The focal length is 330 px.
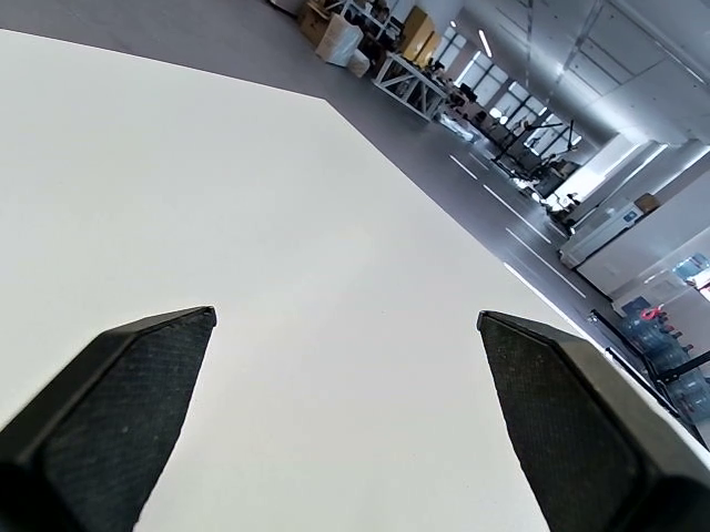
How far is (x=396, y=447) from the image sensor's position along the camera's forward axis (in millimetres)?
188

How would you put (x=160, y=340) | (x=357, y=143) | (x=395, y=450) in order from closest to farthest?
(x=160, y=340), (x=395, y=450), (x=357, y=143)

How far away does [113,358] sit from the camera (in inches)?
2.40

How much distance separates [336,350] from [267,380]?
53 millimetres

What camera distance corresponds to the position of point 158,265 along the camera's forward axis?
18.1 centimetres

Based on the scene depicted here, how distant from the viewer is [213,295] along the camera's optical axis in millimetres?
187

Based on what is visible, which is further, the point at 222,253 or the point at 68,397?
the point at 222,253

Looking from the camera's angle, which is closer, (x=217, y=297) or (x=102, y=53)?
(x=217, y=297)

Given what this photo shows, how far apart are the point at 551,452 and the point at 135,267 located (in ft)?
0.620

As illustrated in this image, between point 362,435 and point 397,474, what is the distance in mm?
27

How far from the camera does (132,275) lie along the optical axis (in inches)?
6.63

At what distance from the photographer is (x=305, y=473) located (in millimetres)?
149

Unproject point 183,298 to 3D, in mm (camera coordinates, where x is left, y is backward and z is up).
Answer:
(89, -175, -4)

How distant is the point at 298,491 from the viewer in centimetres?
14.2

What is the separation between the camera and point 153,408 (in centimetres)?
7.0

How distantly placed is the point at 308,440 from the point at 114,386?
0.116 metres

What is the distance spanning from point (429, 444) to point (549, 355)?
15.9 cm

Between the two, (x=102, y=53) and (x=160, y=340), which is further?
(x=102, y=53)

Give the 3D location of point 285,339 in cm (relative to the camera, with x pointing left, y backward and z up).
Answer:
(4.0, -19.3, -2.8)

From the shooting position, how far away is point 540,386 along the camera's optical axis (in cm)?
6.9

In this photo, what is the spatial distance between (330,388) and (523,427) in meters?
0.126

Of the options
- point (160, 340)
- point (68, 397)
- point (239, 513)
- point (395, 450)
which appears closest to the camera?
point (68, 397)

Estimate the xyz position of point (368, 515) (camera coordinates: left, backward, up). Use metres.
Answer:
(-0.006, -0.153, -0.102)
